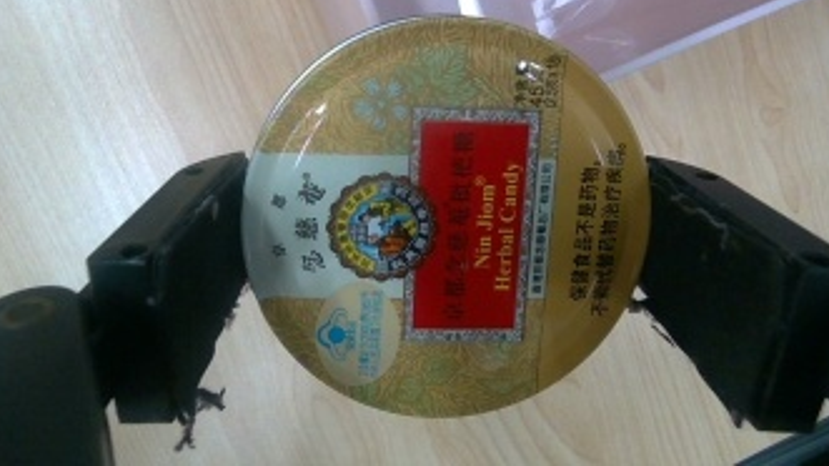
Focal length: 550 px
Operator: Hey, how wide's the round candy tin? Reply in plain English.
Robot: roughly 62 millimeters
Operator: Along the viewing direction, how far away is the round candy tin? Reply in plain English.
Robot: It's 82 millimeters away.
